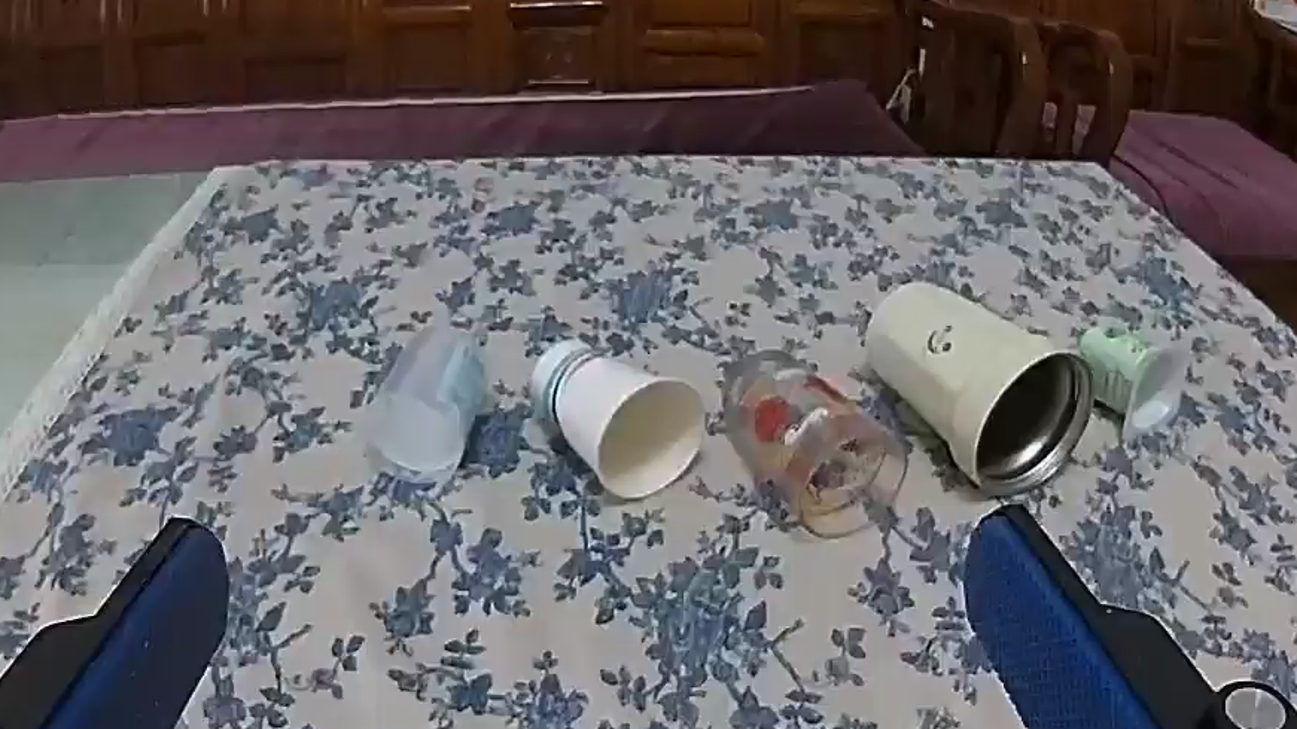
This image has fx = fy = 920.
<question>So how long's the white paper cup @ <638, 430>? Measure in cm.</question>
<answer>9.8 cm.</answer>
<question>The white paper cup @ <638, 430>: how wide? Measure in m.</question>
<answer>0.057 m.</answer>
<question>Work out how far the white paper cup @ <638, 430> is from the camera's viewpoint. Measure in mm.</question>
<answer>484 mm.</answer>
